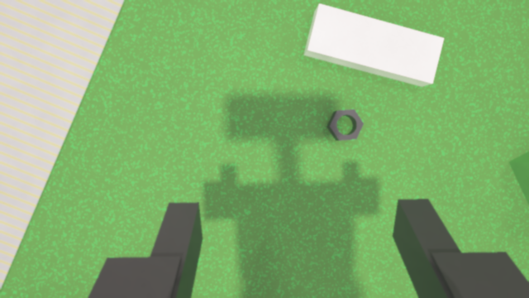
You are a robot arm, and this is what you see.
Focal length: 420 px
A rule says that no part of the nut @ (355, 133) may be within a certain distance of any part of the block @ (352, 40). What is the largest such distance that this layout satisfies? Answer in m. 0.027
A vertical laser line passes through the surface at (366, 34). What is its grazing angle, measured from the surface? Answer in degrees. 90
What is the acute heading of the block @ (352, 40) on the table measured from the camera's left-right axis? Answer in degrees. 14
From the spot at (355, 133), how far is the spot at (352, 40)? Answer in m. 0.058
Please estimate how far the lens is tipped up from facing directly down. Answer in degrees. 4
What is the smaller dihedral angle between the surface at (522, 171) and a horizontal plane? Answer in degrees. 90
